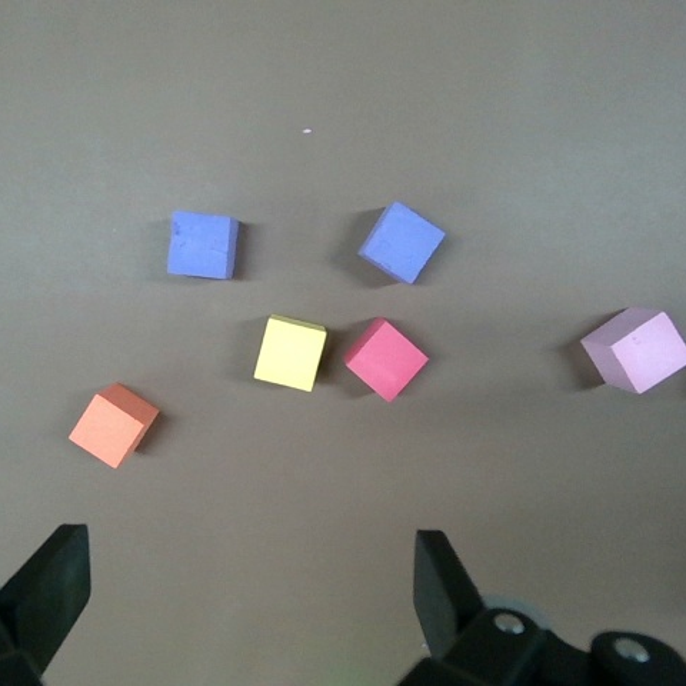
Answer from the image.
[request] Does aligning the hand with the light blue block at column 402, row 242 involve moving right? Reply YES or NO.
[reply] YES
[request] To get the tool pointing straight at the pink block at column 383, row 358, which way do I go and by how much?
[reply] right: 10.7 cm, then up: 1.8 cm
[request] Report the distance the pink block at column 383, row 358 lies ahead of the fingertips along the gripper's heading.
[reply] 40.0 cm
[request] How far ahead of the fingertips, in the direction they point, is the light blue block at column 402, row 242?
[reply] 39.3 cm
